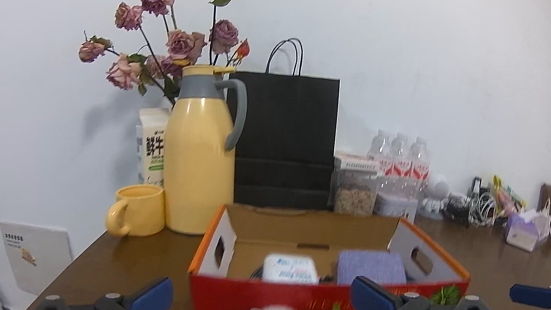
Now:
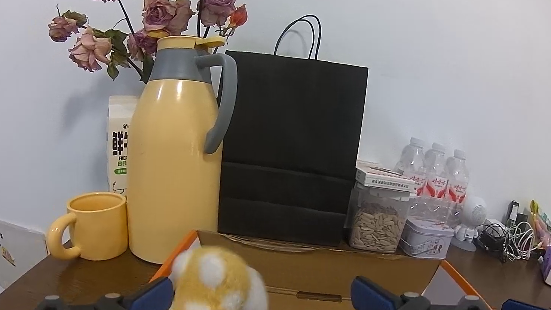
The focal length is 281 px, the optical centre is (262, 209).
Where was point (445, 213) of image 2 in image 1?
[412, 189]
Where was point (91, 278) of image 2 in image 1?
[143, 247]
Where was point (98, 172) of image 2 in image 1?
[122, 172]
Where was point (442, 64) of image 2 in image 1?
[403, 68]
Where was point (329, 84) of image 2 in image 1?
[310, 94]
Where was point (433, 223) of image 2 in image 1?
[400, 196]
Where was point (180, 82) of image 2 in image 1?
[203, 100]
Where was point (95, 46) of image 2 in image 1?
[131, 70]
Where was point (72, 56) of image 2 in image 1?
[110, 78]
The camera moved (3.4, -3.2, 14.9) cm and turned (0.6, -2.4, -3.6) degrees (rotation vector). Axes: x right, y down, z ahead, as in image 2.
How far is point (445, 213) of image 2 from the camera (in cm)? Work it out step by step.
In image 1: (412, 189)
Lens distortion: too large to triangulate
Depth by eye ≈ 54.0 cm
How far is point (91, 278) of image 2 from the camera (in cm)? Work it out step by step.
In image 1: (143, 247)
Lens distortion: too large to triangulate
Depth by eye ≈ 30.9 cm
